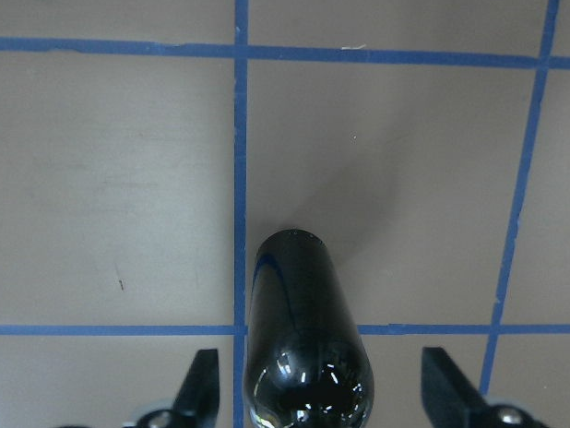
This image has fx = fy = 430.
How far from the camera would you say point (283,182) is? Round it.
36 cm
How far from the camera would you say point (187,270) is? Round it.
37 cm
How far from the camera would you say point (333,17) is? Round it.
32 cm
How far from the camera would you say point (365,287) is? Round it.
39 cm
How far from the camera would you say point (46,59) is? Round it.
32 cm
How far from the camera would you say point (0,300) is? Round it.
37 cm
